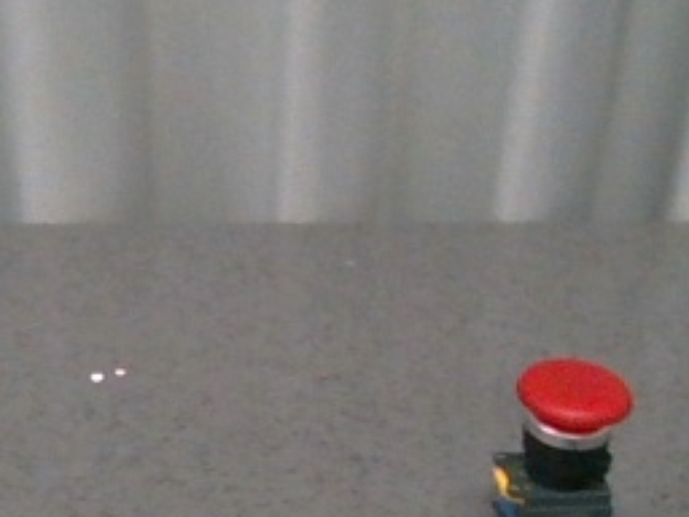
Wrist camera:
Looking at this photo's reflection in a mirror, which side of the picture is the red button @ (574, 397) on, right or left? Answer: left
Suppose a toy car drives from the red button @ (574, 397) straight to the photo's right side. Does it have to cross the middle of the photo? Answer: no
